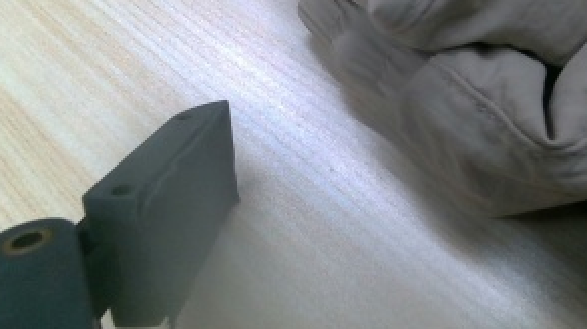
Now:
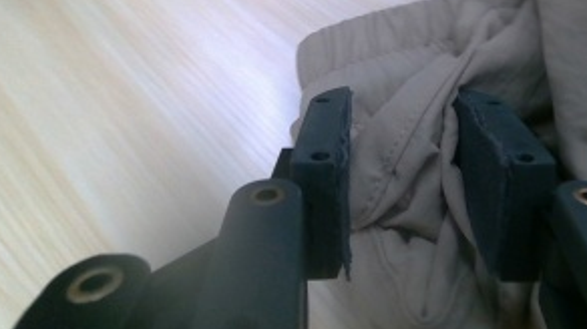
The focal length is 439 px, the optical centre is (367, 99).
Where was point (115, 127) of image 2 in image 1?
out of view
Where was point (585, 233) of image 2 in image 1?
on the gripper
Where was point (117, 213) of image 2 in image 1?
out of view
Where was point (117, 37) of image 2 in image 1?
out of view
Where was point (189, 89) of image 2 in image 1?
out of view
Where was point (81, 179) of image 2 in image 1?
out of view
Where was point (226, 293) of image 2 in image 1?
on the gripper
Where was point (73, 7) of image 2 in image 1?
out of view
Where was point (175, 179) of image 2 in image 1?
out of view
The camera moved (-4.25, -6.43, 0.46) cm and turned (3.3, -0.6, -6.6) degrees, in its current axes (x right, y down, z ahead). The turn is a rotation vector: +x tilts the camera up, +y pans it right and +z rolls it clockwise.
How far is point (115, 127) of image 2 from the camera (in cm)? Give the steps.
Same point in image 1: out of view, so can't triangulate
Estimated depth ≈ 14.3 cm
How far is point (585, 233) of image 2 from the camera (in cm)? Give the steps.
Same point in image 1: it moves with the camera, so can't triangulate
Estimated depth ≈ 5.7 cm
